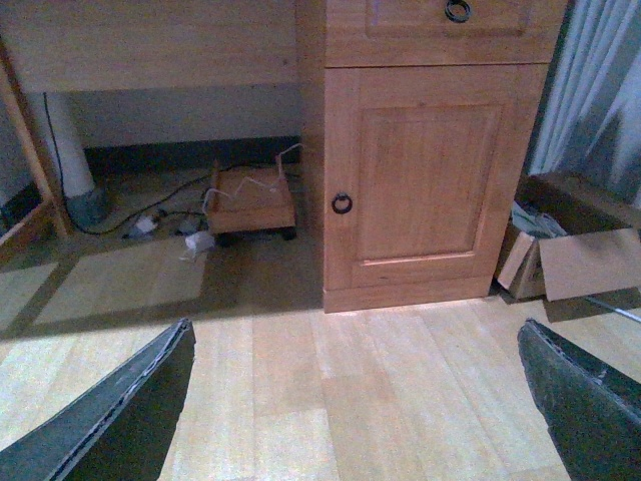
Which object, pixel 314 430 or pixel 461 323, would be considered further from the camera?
pixel 461 323

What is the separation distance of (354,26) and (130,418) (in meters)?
0.688

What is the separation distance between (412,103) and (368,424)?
0.571 metres

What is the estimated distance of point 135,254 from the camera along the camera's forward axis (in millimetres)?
1198

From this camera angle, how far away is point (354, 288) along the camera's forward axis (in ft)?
2.914

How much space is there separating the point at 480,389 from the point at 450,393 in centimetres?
6.0

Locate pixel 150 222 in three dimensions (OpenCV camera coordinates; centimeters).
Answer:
(-57.4, -7.5, 134.2)

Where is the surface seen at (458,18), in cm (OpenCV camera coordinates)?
(22.3, -36.9, 64.3)

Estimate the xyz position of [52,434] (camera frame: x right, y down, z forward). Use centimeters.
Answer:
(-4.4, 3.1, 6.5)

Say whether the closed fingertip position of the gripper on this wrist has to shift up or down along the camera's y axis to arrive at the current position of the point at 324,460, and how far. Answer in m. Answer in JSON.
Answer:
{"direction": "down", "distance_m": 0.323}

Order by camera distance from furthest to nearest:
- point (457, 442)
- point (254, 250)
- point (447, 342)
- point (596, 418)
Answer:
point (254, 250) > point (447, 342) > point (457, 442) > point (596, 418)

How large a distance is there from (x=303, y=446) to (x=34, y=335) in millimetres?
683

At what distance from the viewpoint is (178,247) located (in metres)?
1.226

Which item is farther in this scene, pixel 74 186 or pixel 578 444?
pixel 74 186

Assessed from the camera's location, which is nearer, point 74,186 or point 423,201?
point 423,201

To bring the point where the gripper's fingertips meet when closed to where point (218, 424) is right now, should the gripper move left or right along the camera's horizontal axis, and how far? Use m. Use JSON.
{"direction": "left", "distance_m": 0.187}

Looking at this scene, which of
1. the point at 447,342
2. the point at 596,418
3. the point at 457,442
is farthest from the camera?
the point at 447,342

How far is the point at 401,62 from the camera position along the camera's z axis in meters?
0.674

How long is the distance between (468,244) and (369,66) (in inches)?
17.00

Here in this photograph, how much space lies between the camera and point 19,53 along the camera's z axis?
37.35 inches

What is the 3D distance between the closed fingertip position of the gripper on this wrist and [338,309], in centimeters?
82.8

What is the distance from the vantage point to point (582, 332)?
0.865 metres

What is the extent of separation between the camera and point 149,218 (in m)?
1.357

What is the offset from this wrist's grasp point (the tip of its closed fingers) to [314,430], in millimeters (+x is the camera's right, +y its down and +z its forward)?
(-18, 297, 585)

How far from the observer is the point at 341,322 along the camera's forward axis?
0.920 metres

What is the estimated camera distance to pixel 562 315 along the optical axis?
90.8 centimetres

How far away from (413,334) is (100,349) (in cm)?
68.3
